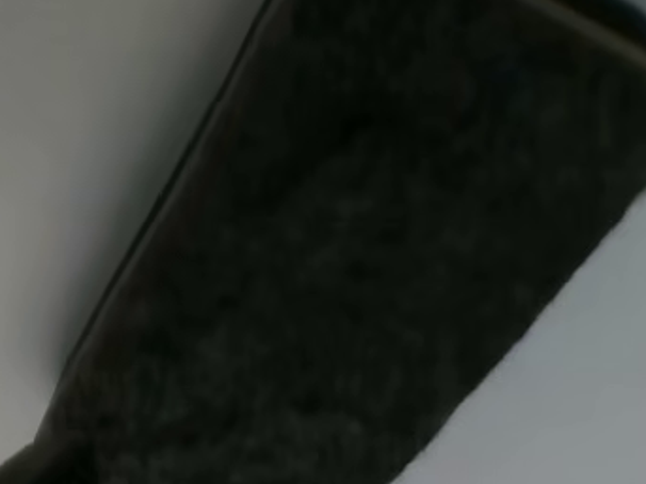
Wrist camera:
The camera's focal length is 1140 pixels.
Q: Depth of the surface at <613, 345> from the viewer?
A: approx. 18.2 cm
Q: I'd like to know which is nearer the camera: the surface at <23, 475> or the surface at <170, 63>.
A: the surface at <23, 475>
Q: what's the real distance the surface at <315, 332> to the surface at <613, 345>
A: approx. 5.0 cm
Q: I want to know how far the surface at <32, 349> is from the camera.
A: approx. 20.1 cm
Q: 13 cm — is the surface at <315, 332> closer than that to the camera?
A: no
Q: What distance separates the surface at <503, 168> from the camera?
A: approx. 14.5 cm
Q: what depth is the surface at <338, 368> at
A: approx. 16.9 cm
